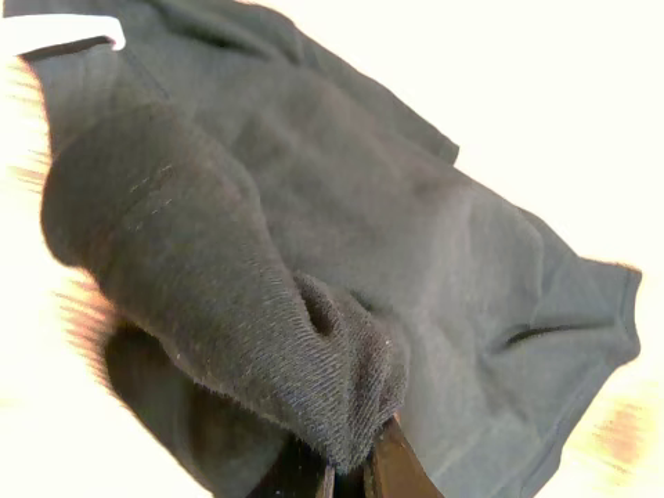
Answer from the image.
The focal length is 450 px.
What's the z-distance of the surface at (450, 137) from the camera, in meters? 0.383 m
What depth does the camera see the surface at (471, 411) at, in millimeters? 366 mm
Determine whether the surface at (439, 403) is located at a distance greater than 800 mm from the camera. no
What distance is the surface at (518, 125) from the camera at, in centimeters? 41.6 cm
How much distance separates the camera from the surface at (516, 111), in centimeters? 41.5 cm
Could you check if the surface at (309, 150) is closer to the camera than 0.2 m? no
